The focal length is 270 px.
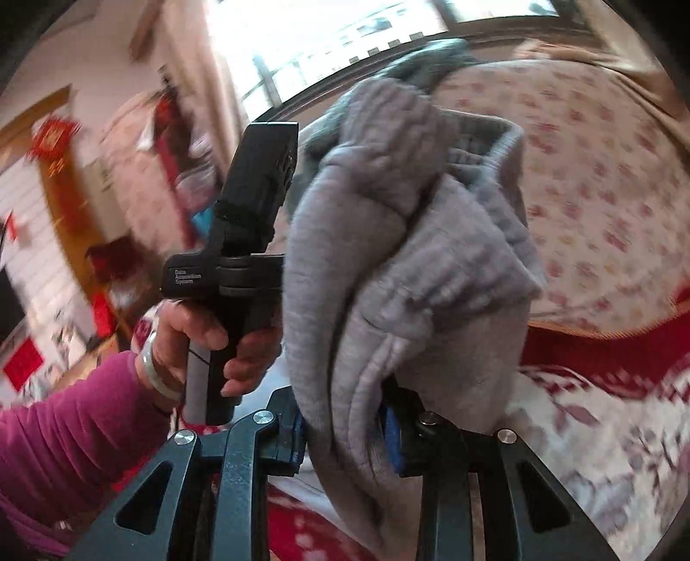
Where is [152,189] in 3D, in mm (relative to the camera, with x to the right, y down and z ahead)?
(-1107, -637, 1177)

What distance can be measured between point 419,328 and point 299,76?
1545 mm

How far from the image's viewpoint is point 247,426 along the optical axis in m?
0.073

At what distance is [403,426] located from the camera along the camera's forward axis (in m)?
0.075

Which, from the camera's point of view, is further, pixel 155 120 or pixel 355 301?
pixel 155 120

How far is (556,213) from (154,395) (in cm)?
61.4

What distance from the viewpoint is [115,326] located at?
114.5 centimetres

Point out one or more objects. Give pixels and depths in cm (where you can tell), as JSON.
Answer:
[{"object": "window", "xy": [345, 31]}, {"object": "grey fleece pants", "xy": [400, 266], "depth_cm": 7.4}]

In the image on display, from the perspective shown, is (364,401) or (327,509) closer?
(364,401)

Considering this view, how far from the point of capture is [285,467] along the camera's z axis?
0.215 ft

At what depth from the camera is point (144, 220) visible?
4.099 feet

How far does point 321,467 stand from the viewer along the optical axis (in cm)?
9.1

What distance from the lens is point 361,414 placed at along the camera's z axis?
0.080m

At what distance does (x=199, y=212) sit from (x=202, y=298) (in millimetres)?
1039

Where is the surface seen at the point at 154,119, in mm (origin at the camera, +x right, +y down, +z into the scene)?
(-926, -888, 843)

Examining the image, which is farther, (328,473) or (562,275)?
(562,275)

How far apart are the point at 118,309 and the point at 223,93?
1294mm

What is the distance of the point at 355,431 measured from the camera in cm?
8.2
